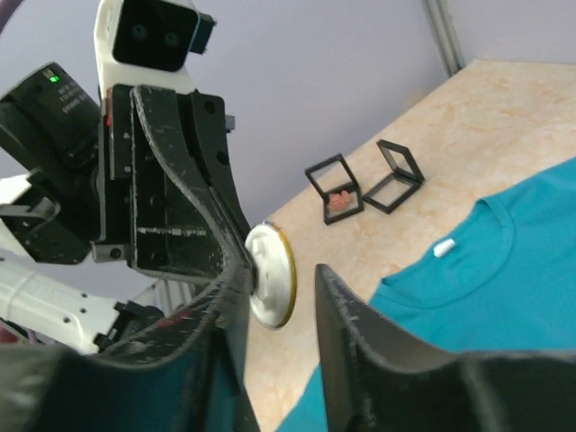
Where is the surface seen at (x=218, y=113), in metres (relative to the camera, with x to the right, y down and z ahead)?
(-0.040, -0.059, 0.226)

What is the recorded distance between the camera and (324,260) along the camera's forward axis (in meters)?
0.594

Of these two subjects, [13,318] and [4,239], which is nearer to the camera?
[4,239]

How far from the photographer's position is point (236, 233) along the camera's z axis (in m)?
0.176

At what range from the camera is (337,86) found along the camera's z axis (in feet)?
2.594

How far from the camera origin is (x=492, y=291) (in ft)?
1.355

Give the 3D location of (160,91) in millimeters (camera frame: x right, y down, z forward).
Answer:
(-67, -66, 206)

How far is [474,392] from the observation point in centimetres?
3.1

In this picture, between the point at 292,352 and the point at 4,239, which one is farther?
the point at 292,352

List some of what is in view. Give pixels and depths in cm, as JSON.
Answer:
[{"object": "teal T-shirt", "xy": [556, 261], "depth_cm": 39.8}, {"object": "brooch", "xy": [271, 274], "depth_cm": 14.9}]

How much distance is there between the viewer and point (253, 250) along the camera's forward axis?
0.532 ft

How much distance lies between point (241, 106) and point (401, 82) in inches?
14.07

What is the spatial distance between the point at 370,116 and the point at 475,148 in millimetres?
289

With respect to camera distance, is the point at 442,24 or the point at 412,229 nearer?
the point at 412,229

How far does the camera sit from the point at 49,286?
0.455 meters

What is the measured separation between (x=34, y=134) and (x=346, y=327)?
0.251m

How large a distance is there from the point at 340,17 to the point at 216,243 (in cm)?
69.8

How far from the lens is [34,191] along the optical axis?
12.58 inches
